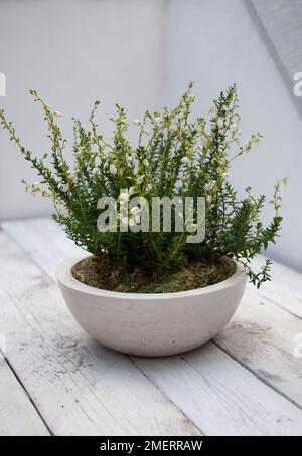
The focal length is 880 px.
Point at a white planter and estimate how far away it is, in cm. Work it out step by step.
Position in the image: (151, 313)
Endpoints: (70, 311), (232, 315)
Size in the image = sqrt((232 - 70)^2 + (315 - 311)^2) = 162 px
Physical size ≈ 23.6 cm
Depth = focal length * physical size / size in the image = 880 * 23.6 / 162 = 128.2 cm
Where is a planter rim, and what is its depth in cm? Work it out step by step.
Position in the image: (90, 290)
Endpoints: (57, 280), (245, 278)
Size in the image = sqrt((245 - 57)^2 + (280 - 278)^2) = 188 px
Physical size ≈ 28.5 cm
Depth = focal length * physical size / size in the image = 880 * 28.5 / 188 = 133.4 cm
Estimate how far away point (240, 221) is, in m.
1.327
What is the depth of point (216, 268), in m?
1.361
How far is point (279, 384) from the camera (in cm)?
128.3
